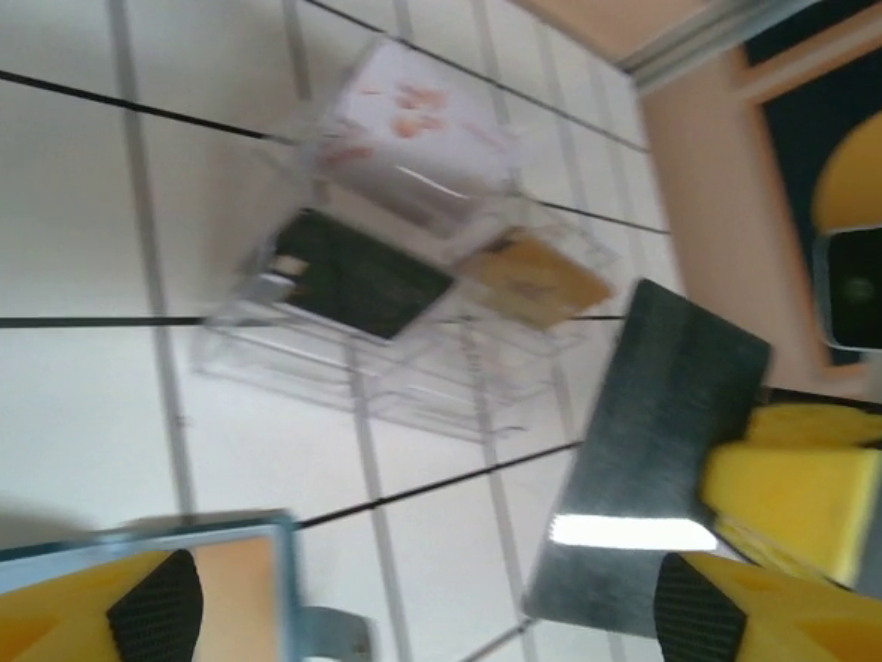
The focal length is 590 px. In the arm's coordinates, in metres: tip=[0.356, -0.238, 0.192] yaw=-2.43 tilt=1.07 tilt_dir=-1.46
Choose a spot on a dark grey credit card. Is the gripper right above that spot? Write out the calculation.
Dark grey credit card: at (662, 450)
Going straight down, the gripper lands at: (71, 576)
Gap right in the image ≈ 0.076 m
Gap up in the image ≈ 0.031 m
Image right, in the arm's axes = (cos(yaw), sin(yaw)) = (cos(-2.43), sin(-2.43)) = (-0.757, -0.653)
Image up, in the arm's axes = (-sin(yaw), cos(yaw)) = (0.653, -0.757)
Move = gap right × image right + gap up × image up = 0.076 × (-0.757, -0.653) + 0.031 × (0.653, -0.757) = (-0.037, -0.073) m
Goal = tip + move = (0.356, -0.238) + (-0.037, -0.073) = (0.319, -0.311) m
Distance to move = √((-0.037)² + (-0.073)²) = 0.082 m
Lined up (within 0.02 m)? 0.082 ≥ 0.02, so no
